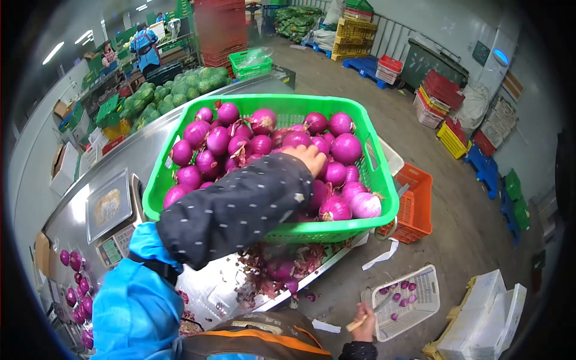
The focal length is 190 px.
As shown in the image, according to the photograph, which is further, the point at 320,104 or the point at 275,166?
the point at 320,104

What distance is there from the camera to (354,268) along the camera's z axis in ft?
4.162

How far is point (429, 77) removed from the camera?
1971 mm

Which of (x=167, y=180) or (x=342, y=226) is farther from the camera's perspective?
(x=167, y=180)

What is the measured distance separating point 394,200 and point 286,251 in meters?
0.379

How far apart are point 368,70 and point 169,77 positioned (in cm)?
360.5

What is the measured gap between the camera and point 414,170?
1504 mm

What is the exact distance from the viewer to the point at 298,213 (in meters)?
0.439

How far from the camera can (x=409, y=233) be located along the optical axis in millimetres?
1215

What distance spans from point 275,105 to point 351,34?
171.26 inches

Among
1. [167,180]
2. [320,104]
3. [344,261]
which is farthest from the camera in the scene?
[344,261]

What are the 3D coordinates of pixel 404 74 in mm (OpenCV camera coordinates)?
(2351, -2091, 2809)

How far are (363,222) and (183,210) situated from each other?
0.996 feet

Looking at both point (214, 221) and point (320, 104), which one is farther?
point (320, 104)

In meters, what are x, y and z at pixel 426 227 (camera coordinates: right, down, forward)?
(1.140, 0.430, 1.183)

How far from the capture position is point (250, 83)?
1123mm

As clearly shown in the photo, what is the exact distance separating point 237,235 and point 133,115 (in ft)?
8.012

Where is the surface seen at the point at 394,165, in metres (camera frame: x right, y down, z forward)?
(0.774, -0.076, 1.203)

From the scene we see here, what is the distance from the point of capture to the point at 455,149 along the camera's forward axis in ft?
7.218

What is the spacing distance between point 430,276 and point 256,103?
5.452 feet

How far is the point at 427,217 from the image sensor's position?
1.257 meters

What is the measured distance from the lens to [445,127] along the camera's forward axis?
87.58 inches

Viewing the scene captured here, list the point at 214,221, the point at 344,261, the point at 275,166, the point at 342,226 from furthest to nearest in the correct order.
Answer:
1. the point at 344,261
2. the point at 342,226
3. the point at 275,166
4. the point at 214,221
